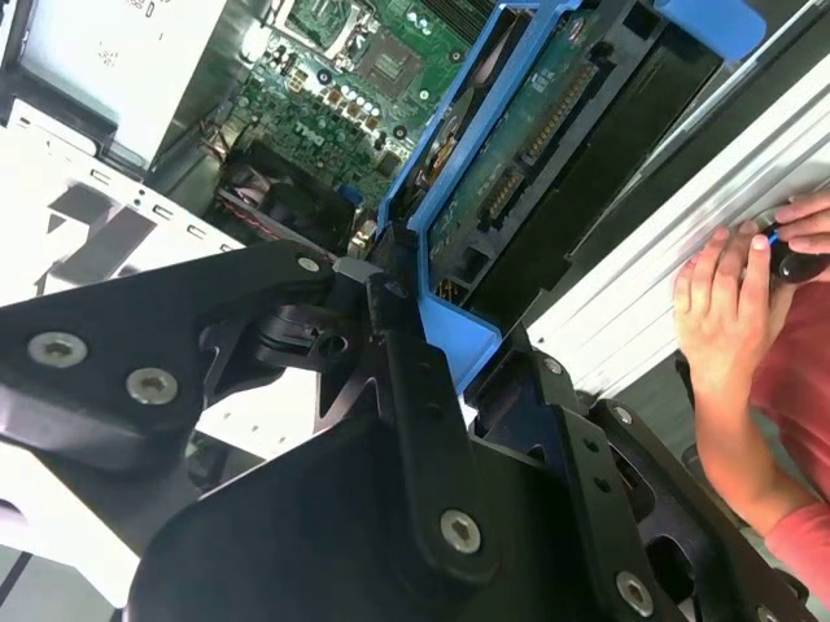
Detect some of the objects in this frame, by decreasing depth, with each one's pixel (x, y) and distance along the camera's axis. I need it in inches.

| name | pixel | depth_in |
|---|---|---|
| green circuit board | [344, 91] | 16.1 |
| green circuit board | [559, 77] | 4.3 |

